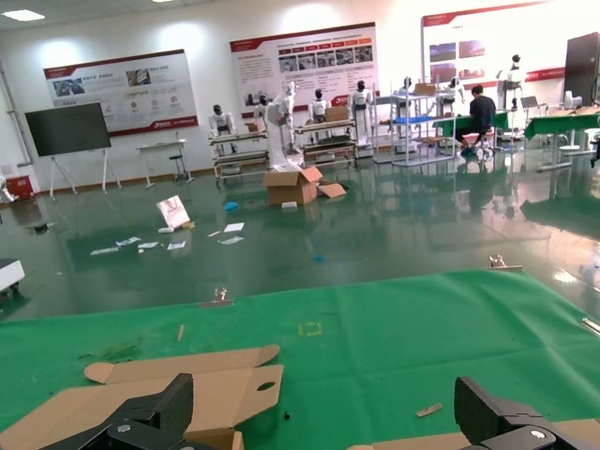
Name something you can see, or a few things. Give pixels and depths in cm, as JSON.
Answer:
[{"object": "holed lid", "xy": [246, 392], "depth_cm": 46.1}]

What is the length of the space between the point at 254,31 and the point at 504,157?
4903mm

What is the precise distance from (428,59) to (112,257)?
5808 mm

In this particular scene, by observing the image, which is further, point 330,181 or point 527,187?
point 330,181

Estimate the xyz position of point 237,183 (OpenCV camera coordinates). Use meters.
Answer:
(-1.100, -0.754, 6.289)

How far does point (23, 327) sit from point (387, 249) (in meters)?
2.632

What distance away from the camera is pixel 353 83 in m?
6.720

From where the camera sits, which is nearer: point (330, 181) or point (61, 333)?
point (61, 333)

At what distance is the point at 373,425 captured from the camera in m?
0.423

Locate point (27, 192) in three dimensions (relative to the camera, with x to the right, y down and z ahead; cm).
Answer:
(-489.5, -62.0, 647.9)

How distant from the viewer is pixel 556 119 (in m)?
3.914

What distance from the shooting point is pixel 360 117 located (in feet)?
22.112

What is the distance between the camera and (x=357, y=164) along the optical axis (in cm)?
672.3

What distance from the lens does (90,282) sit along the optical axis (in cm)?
294.0

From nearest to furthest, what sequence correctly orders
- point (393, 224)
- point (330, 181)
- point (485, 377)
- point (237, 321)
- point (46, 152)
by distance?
point (485, 377) → point (237, 321) → point (393, 224) → point (330, 181) → point (46, 152)

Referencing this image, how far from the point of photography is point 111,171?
672.5cm

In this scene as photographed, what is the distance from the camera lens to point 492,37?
6.186 metres

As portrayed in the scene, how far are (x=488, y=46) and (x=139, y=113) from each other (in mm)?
6176
